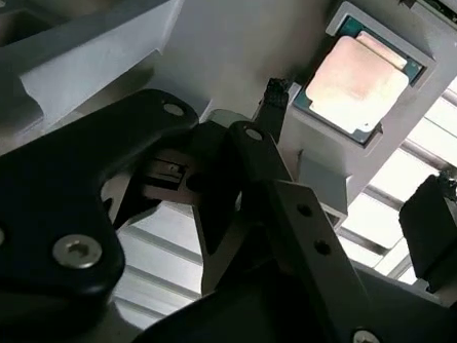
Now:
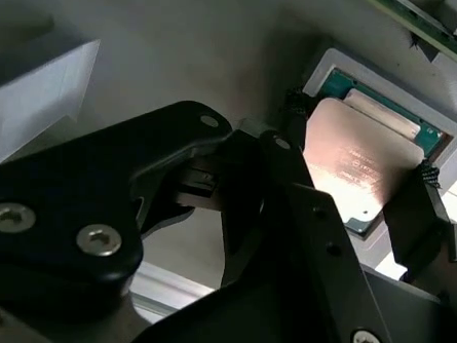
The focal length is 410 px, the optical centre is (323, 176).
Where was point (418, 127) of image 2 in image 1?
[405, 61]
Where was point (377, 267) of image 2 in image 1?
[373, 179]
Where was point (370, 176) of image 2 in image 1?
[371, 95]
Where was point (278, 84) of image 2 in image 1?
[307, 30]
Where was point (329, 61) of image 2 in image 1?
[344, 10]
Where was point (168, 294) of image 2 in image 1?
hidden
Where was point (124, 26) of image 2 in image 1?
out of view
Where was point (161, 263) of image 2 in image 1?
hidden
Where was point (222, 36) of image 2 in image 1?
out of view
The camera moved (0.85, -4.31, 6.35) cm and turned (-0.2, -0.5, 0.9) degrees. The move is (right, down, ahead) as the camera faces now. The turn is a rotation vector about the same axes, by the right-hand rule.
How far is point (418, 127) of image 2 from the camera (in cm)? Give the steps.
Same point in image 1: (405, 61)
Lens distortion: small
With the camera's turn undone = (405, 61) rotated by (0.2, 0.5, -0.9) degrees = (407, 58)
Shift in y = 58 - 127 = -69 px
Pixels from centre = 58 - 176 = -118 px
Depth = (focal length * move down - pixels from centre * move ahead) / shift = (410 * (-4.31) - (-118) * 6.35) / (-69) = (-1767.1 - (-749.3)) / (-69) = -1017.8 / (-69) = 14.8 cm
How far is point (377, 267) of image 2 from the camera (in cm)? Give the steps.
Same point in image 1: (373, 179)
Lens distortion: small
With the camera's turn undone = (373, 179) rotated by (0.2, 0.5, -0.9) degrees = (377, 177)
Shift in y = 177 - 267 = -90 px
Pixels from centre = 177 - 176 = 1 px
Depth = (focal length * move down - pixels from centre * move ahead) / shift = (410 * (-4.31) - 1 * 6.35) / (-90) = (-1767.1 - 6.35) / (-90) = -1773.45 / (-90) = 19.7 cm
